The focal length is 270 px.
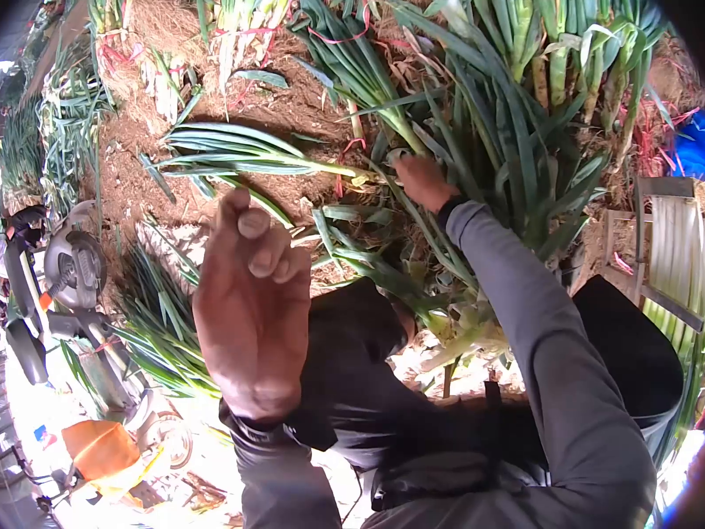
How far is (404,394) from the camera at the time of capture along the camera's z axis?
407 millimetres

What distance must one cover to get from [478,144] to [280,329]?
1.671ft

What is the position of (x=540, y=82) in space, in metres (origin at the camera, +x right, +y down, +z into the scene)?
(0.412, -0.395, 0.377)

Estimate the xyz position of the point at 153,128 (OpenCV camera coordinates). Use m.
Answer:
(-0.673, -0.480, 0.657)

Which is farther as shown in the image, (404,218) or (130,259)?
(130,259)

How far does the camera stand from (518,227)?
0.45 meters

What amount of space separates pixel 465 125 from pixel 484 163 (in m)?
0.09

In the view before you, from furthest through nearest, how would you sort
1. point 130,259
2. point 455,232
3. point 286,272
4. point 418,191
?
point 130,259
point 418,191
point 455,232
point 286,272

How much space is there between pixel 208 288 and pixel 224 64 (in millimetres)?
727

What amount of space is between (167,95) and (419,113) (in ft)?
2.52

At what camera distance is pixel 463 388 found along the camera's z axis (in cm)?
69.5

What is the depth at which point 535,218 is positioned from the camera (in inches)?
16.38

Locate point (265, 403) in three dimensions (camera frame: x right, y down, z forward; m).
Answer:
(-0.064, 0.104, 0.177)

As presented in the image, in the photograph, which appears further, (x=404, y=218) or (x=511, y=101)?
(x=404, y=218)

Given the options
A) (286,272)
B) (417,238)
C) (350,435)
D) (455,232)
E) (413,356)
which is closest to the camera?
(286,272)

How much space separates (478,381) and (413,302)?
14.23 inches

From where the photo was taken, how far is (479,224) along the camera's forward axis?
34.8 centimetres

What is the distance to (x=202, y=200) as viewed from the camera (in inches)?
28.18

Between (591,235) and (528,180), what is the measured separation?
13.90 inches

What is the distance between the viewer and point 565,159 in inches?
17.94

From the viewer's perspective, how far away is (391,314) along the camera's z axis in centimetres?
53.5

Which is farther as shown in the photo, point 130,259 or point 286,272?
point 130,259

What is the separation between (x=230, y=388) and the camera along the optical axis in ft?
0.53
